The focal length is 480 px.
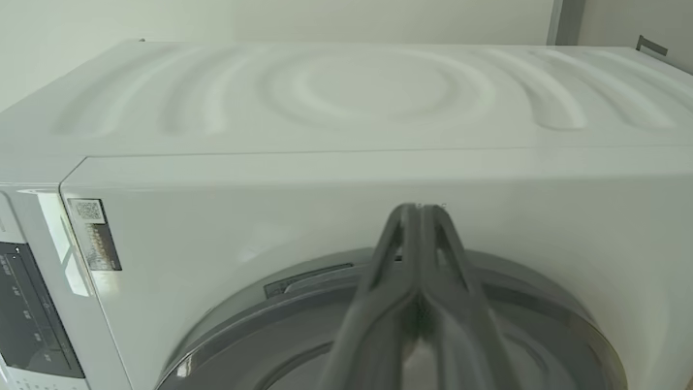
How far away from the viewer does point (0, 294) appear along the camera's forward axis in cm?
37.5

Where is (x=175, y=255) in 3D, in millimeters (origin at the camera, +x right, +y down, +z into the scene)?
(-119, 42, 354)

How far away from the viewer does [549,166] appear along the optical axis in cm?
33.3

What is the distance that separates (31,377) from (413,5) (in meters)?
0.730

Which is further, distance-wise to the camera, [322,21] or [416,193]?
[322,21]

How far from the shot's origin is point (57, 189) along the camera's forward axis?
1.094ft

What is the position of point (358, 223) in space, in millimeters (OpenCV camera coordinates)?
(8, 20, 346)

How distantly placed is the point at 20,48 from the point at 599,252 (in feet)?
3.074

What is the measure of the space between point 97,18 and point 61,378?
24.68 inches

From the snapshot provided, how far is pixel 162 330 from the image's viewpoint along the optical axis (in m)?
0.391

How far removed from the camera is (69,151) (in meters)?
0.375

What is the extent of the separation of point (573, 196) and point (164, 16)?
29.20 inches

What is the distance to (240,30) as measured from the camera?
0.835m

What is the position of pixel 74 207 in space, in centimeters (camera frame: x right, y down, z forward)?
(-18.0, 0.8, 33.7)

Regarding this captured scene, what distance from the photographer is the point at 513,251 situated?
0.367 metres

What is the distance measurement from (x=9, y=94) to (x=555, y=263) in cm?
93.7

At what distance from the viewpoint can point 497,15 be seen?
834mm

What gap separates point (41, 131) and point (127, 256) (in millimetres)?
143

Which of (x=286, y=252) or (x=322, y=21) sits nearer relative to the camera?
(x=286, y=252)

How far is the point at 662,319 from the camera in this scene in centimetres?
42.4
